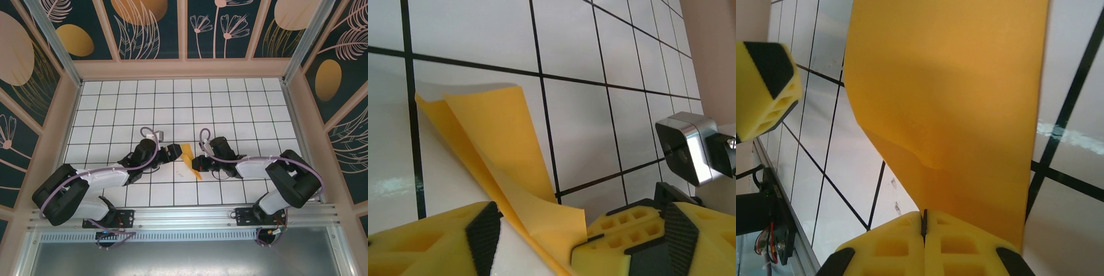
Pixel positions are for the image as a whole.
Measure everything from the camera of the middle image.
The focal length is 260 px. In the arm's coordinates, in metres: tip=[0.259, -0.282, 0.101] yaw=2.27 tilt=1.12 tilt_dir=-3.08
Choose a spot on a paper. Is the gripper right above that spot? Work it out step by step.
Paper: pixel (494, 130)
Where the gripper would land: (457, 213)
Error right in the image ~ 0.015 m
Error up in the image ~ 0.052 m
Image right, in the arm's axes = (cos(yaw), sin(yaw)) = (cos(2.27), sin(2.27)) = (-0.644, 0.765)
Image up, in the arm's axes = (-sin(yaw), cos(yaw)) = (-0.765, -0.644)
Move = error right * image right + error up * image up = 0.015 * (-0.644, 0.765) + 0.052 * (-0.765, -0.644) = (-0.049, -0.022) m
Goal = tip + move = (0.259, -0.282) + (-0.049, -0.022) = (0.210, -0.304) m
Length of the move = sqrt((-0.049)**2 + (-0.022)**2) = 0.054 m
Lined up (within 0.02 m)? 0.054 >= 0.02, so no
